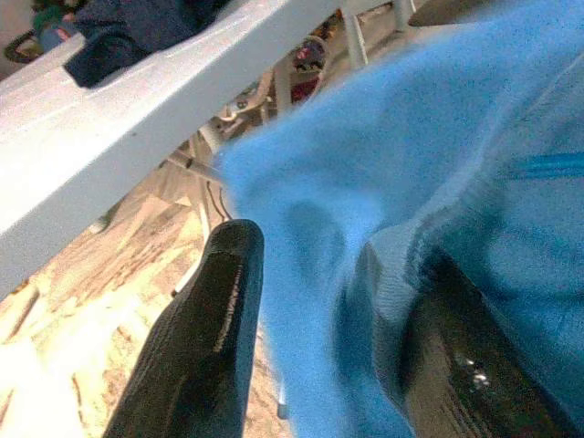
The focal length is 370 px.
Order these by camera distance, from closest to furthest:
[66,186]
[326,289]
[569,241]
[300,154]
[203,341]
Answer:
[203,341] → [569,241] → [326,289] → [300,154] → [66,186]

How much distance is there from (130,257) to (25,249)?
1.22m

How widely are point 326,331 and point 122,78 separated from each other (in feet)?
1.34

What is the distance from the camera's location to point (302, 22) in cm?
37.0

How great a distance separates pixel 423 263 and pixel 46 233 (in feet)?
1.01

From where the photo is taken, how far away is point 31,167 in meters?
0.34

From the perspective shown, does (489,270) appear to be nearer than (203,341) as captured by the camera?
No

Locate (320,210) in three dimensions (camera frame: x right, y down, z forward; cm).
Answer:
(1.0, -0.3, 14.0)

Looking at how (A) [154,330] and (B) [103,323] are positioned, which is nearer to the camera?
(A) [154,330]

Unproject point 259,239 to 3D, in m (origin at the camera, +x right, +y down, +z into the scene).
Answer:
(-0.009, 0.005, 0.090)

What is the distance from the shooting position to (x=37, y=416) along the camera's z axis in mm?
1090

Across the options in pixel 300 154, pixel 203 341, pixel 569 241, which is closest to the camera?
pixel 203 341

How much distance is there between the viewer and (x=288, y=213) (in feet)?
0.47

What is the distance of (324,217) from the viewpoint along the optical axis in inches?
5.45

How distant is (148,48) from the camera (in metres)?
0.41

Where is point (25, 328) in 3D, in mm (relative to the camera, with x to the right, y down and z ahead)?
(-1017, 418, 1391)

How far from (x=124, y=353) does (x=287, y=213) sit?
1.17 meters

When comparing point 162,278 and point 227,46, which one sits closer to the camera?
point 227,46

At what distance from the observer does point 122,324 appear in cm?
119.5

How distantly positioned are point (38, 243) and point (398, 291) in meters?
0.31

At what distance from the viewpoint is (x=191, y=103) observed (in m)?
0.33

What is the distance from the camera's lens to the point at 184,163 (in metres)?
0.60

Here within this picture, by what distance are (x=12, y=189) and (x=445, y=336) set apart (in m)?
0.38
